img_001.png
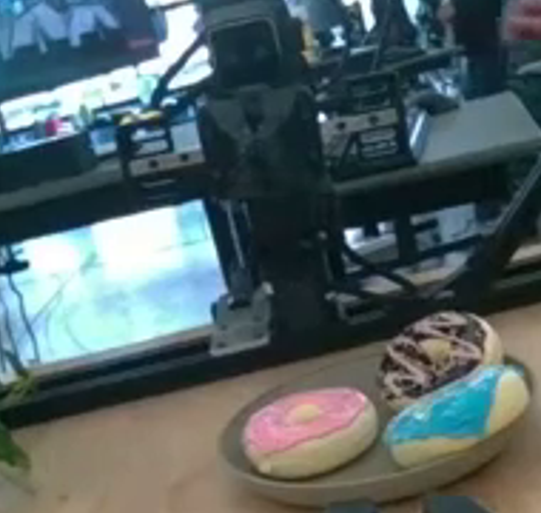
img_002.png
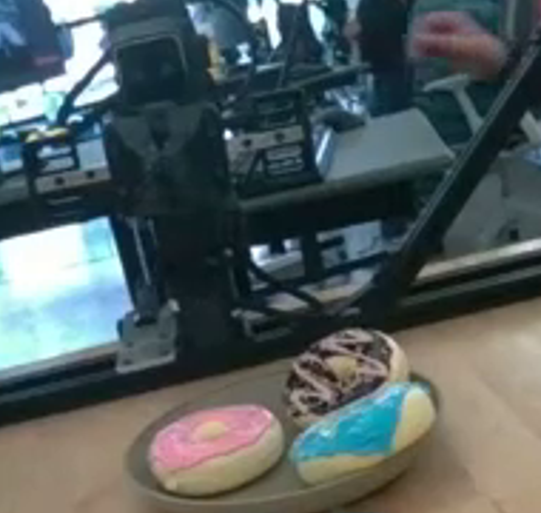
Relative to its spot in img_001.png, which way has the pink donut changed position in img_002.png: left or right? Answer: left
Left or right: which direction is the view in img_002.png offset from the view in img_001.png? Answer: right
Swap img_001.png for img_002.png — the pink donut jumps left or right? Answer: left
